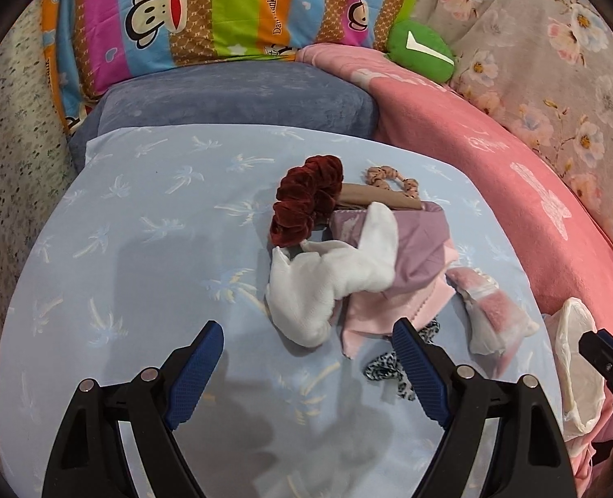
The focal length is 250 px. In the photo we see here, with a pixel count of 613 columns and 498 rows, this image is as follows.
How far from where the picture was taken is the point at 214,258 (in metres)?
0.201

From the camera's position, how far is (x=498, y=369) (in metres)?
0.160

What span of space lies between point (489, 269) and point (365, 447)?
25.5cm

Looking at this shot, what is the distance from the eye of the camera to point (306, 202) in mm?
184

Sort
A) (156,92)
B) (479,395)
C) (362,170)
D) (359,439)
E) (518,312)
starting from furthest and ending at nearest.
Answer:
(156,92)
(362,170)
(518,312)
(359,439)
(479,395)

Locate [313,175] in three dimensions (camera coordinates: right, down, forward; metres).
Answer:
(0.005, -0.055, 0.184)

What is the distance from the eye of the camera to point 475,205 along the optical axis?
13.37 inches

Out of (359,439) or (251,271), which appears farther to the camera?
(251,271)

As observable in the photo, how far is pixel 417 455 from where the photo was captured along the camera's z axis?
0.126 meters

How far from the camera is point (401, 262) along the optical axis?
0.145 m

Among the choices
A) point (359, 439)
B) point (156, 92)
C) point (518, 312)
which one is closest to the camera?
point (359, 439)

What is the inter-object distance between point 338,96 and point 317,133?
297 mm

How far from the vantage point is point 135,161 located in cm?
26.8

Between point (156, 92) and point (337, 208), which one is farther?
point (156, 92)

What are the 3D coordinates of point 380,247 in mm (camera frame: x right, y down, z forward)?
(46, -1, 150)

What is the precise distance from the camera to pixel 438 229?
6.70 inches

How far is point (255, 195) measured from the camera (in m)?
0.253

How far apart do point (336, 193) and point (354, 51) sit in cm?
91.4

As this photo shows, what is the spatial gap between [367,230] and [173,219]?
0.591 feet

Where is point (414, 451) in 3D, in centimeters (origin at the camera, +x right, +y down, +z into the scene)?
(8.0, 15.0, 12.8)

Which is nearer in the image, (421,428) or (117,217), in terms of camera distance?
(421,428)

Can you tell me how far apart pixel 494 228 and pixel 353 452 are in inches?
14.41

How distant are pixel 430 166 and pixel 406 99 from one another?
286 millimetres
